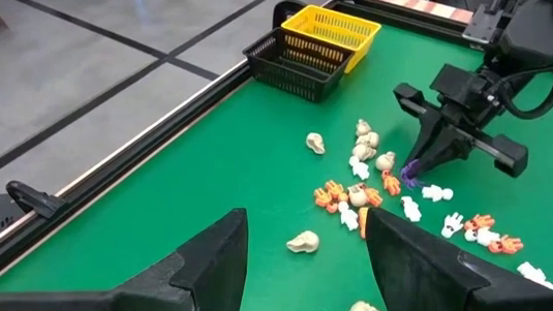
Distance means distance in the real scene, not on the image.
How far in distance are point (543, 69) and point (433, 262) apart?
14.51 inches

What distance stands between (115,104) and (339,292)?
171.1 centimetres

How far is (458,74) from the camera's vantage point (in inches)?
15.06

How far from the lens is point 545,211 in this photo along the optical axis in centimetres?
40.0

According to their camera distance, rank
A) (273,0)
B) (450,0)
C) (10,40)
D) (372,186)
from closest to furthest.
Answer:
(372,186) < (10,40) < (450,0) < (273,0)

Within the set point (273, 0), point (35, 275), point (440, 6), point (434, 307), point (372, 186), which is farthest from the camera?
point (273, 0)

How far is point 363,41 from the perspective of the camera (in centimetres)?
56.7

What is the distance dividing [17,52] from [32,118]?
707mm

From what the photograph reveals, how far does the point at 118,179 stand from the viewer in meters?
0.42

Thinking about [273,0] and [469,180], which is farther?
[273,0]

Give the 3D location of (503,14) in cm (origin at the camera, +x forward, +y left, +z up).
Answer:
(67.9, -46.0, 28.4)

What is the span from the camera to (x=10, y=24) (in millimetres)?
2264

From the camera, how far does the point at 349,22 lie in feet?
2.05

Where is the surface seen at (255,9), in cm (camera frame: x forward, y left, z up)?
(251.6, 15.5, 108.2)

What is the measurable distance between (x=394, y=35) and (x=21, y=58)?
222.2 centimetres

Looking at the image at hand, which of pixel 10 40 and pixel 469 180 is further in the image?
pixel 10 40

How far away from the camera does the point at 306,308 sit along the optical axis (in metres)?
0.32

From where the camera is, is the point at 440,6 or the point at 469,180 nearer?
the point at 469,180

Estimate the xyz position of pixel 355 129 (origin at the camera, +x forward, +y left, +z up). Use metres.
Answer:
(0.496, -0.116, 0.038)

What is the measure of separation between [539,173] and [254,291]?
0.41 meters

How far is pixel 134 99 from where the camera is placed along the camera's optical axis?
176.2cm

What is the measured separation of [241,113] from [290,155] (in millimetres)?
114

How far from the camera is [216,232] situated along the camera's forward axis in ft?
0.28
